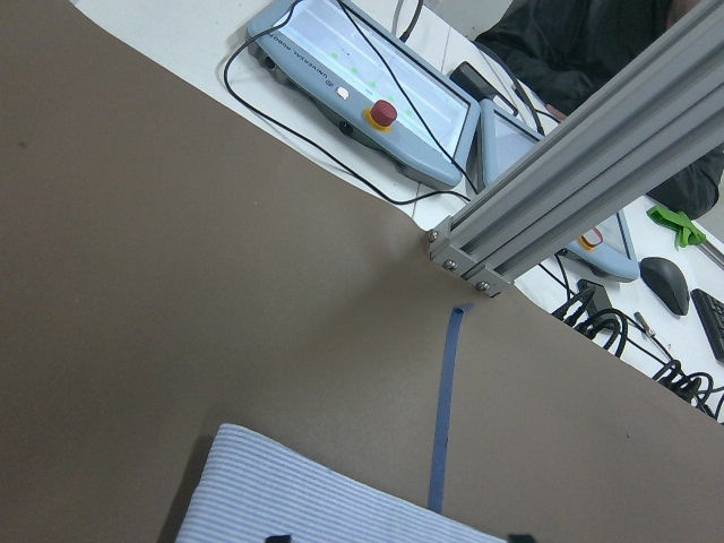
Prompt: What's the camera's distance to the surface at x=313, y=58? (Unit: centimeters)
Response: 59.8 cm from the camera.

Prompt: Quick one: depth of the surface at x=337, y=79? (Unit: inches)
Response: 23.8 in or so.

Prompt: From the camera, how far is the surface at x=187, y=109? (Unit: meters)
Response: 0.342 m, roughly.

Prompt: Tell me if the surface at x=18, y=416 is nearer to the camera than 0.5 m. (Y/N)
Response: Y

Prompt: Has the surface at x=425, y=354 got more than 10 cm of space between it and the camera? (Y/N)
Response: Y

